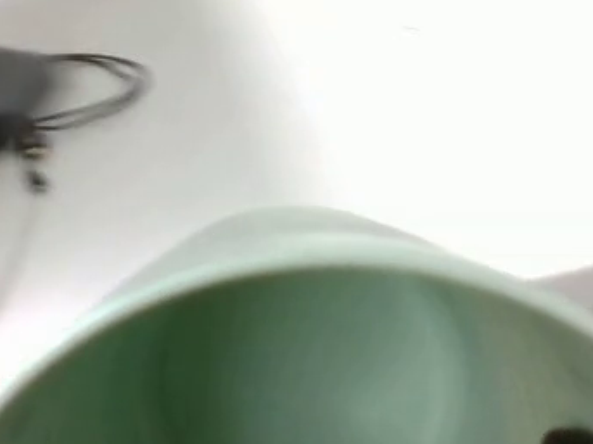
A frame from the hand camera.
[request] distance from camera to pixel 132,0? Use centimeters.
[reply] 94.5 centimeters
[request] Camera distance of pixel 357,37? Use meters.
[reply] 0.834 meters
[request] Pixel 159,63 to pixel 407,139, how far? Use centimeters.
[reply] 23.7 centimeters
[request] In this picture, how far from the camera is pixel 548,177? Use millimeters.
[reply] 649 millimeters
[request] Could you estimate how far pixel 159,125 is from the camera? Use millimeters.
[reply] 751 millimeters
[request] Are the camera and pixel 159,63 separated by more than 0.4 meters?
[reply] yes
